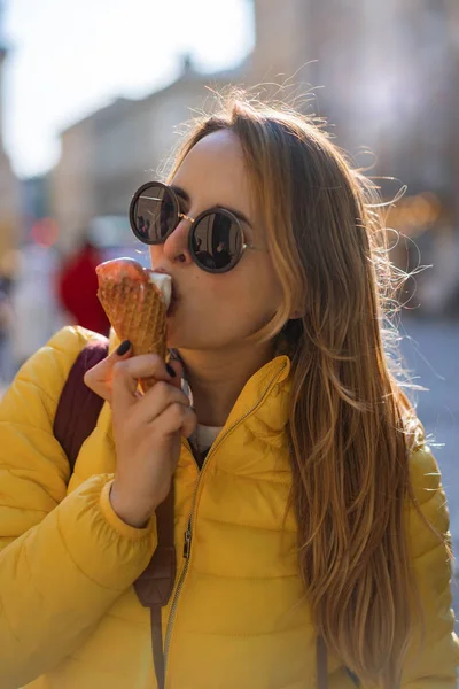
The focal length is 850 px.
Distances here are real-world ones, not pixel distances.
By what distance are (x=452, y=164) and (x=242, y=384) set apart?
28.0 metres

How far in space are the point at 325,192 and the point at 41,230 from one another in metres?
17.9

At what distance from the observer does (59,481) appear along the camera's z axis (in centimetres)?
174

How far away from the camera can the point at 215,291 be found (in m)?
1.73

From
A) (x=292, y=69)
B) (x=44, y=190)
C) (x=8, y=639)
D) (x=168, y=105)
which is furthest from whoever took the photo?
(x=44, y=190)

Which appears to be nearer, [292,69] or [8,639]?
[8,639]

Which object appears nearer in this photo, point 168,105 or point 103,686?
point 103,686

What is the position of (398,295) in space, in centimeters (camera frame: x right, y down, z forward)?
(53, -15, 264)

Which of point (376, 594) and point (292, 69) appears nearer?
point (376, 594)

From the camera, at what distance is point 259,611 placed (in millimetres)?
1697

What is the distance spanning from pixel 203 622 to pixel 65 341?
0.67m

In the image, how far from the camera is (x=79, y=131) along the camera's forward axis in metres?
69.8

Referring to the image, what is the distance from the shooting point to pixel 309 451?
1.83 meters

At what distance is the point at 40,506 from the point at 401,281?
3.72 feet

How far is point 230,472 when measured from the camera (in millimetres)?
1771

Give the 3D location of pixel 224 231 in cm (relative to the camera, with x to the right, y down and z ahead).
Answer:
(-1, -23, 170)

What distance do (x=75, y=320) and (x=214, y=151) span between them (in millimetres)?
7616

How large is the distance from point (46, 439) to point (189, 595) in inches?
16.9

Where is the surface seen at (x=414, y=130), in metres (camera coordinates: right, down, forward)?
(6.24, -7.21, 28.47)

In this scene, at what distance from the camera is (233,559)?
5.61 feet

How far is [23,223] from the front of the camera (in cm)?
3181

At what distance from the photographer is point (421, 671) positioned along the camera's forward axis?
6.16ft

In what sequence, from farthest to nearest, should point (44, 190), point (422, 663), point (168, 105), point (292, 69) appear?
point (44, 190)
point (168, 105)
point (292, 69)
point (422, 663)
